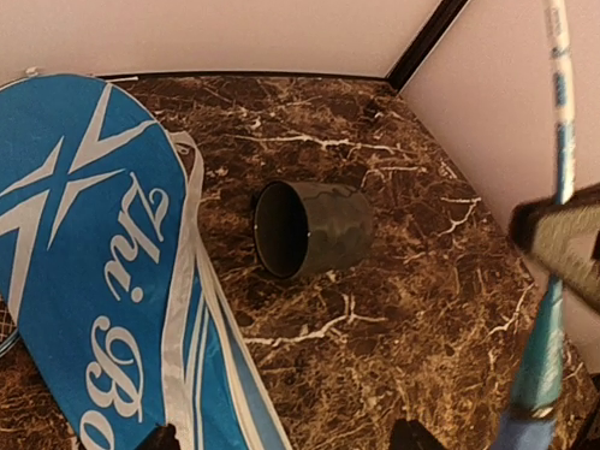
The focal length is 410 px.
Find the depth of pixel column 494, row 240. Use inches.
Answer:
24.6 inches
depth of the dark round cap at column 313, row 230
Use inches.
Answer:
13.3 inches
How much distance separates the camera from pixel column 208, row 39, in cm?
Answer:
52.5 centimetres
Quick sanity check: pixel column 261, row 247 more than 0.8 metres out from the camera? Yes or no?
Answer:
No
